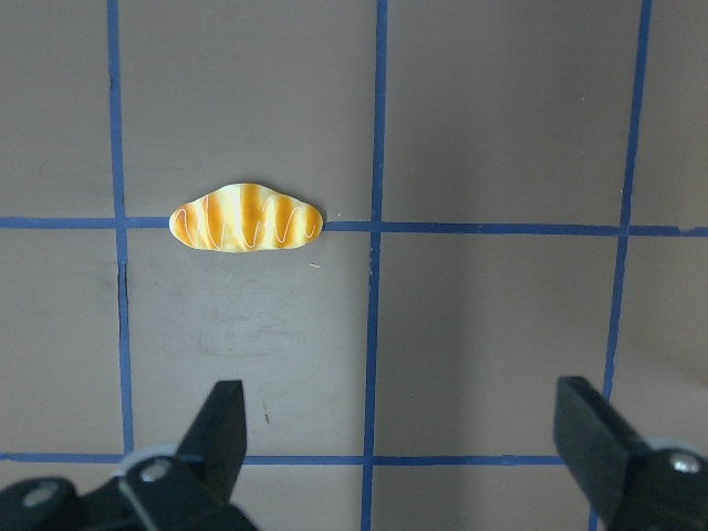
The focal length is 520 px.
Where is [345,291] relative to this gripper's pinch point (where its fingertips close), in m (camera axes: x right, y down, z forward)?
(-0.028, -0.012, 0.341)

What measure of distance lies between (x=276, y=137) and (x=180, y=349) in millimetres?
224

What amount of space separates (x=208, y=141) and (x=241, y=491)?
1.151ft

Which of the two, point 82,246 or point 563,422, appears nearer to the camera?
point 563,422

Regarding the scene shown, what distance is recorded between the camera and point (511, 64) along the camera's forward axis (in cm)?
47.2

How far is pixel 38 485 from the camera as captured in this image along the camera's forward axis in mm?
92

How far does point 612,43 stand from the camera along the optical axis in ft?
1.546

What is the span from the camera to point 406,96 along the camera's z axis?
0.474 meters

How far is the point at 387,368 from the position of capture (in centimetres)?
51.3

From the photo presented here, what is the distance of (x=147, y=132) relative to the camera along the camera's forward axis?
0.474m

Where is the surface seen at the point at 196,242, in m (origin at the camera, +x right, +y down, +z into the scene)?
(-0.149, -0.019, 0.462)

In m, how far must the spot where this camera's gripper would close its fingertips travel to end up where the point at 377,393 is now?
0.369

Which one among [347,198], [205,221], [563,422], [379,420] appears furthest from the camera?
[379,420]

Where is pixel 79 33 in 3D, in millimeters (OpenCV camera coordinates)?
(-253, -205, 460)

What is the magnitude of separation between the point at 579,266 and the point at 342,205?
23.6cm

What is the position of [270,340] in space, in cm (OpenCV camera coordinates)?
(-9.0, 7.5, 50.6)

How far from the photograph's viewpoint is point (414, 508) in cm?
53.7

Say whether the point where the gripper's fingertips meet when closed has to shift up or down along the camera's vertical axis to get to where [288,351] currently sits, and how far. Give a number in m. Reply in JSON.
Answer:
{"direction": "down", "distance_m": 0.047}

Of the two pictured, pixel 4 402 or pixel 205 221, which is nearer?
pixel 205 221

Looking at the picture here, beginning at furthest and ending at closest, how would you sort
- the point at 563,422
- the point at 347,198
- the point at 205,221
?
the point at 347,198 → the point at 205,221 → the point at 563,422

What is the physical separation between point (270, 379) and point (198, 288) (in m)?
0.114

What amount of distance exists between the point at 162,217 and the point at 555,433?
0.428 metres

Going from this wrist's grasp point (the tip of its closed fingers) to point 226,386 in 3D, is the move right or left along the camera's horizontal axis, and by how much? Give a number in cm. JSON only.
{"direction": "left", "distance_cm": 4.7}

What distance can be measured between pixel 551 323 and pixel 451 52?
0.275 metres

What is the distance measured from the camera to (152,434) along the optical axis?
0.518 meters

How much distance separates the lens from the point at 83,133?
47.2 centimetres
